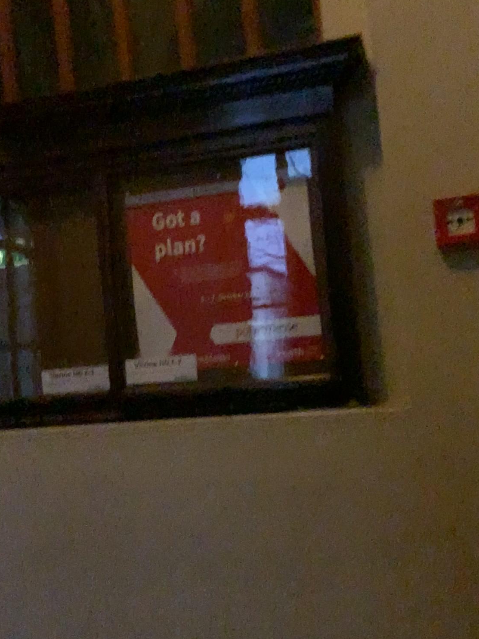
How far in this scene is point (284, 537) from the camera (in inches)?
83.7

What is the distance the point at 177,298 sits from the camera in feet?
7.52

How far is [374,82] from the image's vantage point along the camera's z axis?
78.9 inches

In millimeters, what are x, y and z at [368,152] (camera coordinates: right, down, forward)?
(406, -525, 2138)

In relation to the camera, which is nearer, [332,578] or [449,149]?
[449,149]

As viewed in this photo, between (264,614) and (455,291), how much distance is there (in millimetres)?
1143

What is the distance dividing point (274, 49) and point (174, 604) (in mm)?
1847

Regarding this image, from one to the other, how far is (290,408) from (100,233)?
85 centimetres

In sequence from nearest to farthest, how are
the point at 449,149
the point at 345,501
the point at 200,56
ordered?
the point at 449,149 → the point at 345,501 → the point at 200,56

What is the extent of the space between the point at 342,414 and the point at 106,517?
33.6 inches

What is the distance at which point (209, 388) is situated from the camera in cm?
221

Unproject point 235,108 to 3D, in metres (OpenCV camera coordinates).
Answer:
(-0.01, -0.66, 2.12)

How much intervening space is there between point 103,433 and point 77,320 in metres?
0.41

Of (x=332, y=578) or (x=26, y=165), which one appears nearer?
(x=332, y=578)

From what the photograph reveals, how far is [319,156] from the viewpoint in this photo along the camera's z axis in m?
2.15

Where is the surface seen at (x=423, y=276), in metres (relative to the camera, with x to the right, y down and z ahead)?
(0.53, -0.13, 1.97)

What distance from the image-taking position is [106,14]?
2.62 m

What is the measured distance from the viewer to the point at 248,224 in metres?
2.22

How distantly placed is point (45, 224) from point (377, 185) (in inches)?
45.6

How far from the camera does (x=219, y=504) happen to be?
217 cm

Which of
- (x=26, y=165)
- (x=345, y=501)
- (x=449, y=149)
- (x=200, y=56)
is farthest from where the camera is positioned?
(x=200, y=56)

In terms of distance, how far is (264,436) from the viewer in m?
2.12
